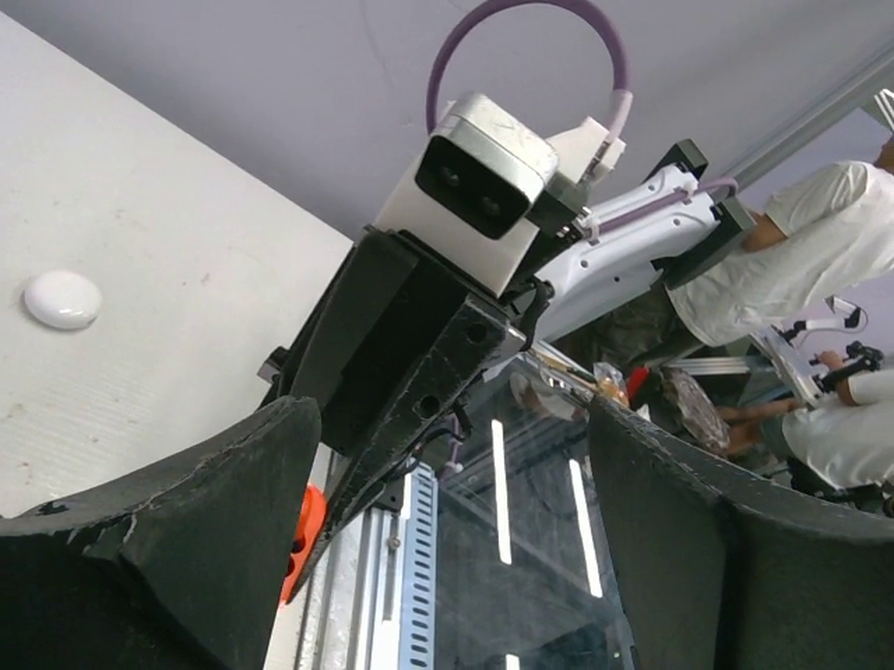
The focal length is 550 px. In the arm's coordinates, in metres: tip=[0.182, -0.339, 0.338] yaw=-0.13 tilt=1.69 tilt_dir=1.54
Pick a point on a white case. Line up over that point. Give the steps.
White case: pixel (62, 299)
Where the gripper would land: (326, 505)
Error right in the image ≈ -0.145 m
Error up in the image ≈ 0.227 m
Image right, in the arm's axes = (cos(yaw), sin(yaw)) = (cos(-0.13), sin(-0.13)) = (0.992, -0.130)
Image up, in the arm's axes = (-sin(yaw), cos(yaw)) = (0.130, 0.992)
Move = error right × image right + error up × image up = -0.145 × (0.992, -0.130) + 0.227 × (0.130, 0.992) = (-0.114, 0.244) m
New position = tip + move = (0.182, -0.339) + (-0.114, 0.244) = (0.068, -0.095) m
Length of the move = √((-0.114)² + 0.244²) = 0.269 m
Lined up to begin with (within 0.02 m)? 0.269 ≥ 0.02, so no
